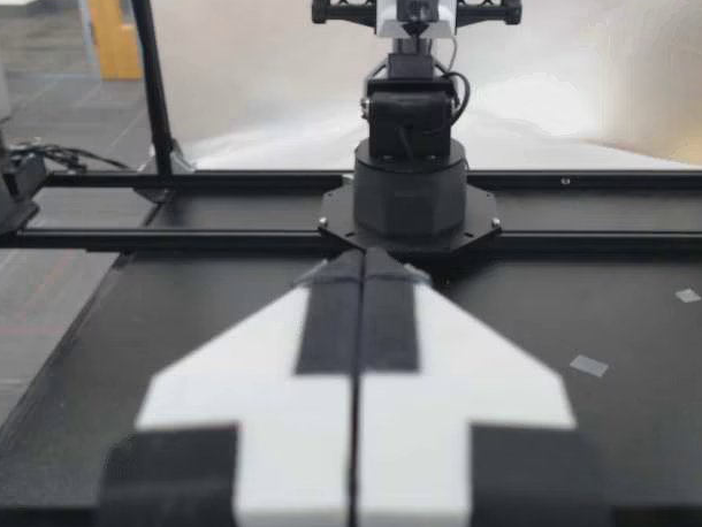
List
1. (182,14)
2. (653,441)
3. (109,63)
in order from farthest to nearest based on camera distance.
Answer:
(109,63) → (182,14) → (653,441)

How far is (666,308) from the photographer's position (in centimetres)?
70.9

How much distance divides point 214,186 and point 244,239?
20.4 cm

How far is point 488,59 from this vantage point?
1.087 meters

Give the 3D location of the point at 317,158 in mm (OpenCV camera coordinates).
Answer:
(-49, -153, 1069)

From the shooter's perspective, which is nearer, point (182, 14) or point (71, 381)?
point (71, 381)

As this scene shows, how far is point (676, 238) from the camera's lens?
81.0cm

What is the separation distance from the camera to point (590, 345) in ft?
2.150

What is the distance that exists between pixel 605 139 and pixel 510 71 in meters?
0.178

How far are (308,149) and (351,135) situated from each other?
0.222 feet

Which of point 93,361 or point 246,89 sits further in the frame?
point 246,89

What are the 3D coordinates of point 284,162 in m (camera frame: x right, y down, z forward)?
(-0.096, -0.146, 1.063)

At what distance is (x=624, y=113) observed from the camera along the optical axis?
1083 mm

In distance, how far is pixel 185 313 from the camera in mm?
726

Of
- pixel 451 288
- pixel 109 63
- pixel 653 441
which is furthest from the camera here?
pixel 109 63

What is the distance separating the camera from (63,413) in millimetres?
594

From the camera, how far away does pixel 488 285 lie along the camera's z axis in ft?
2.466

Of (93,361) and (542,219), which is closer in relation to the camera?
(93,361)

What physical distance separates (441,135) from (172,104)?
1.530 ft

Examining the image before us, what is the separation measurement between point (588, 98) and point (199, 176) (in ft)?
1.895

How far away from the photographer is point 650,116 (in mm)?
1076

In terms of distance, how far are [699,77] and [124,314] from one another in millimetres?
838

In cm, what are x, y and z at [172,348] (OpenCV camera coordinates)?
(-16.4, 7.8, 67.3)
